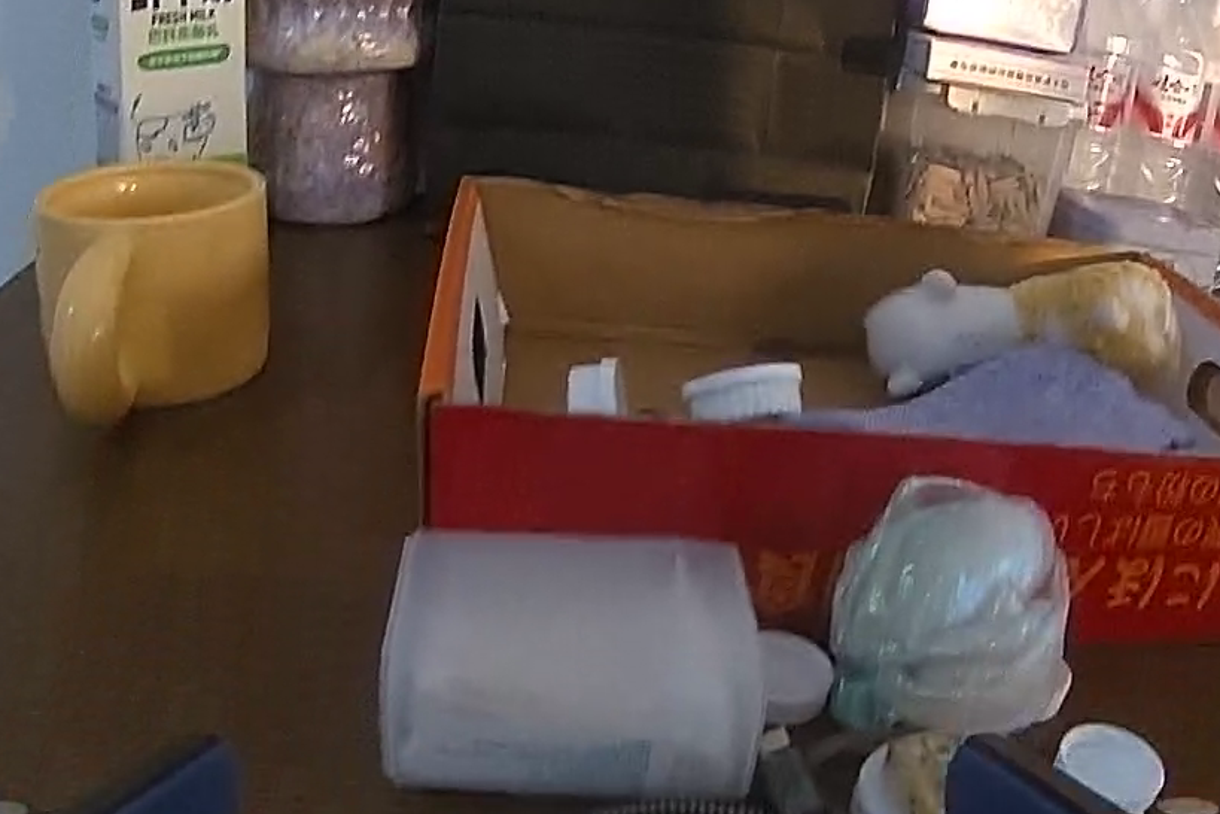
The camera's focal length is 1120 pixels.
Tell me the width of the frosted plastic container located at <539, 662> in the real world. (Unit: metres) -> 0.081
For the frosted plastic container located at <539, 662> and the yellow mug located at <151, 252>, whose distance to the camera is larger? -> yellow mug
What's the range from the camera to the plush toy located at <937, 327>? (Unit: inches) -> 17.5
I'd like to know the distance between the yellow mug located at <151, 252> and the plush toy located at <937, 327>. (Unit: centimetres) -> 31.0
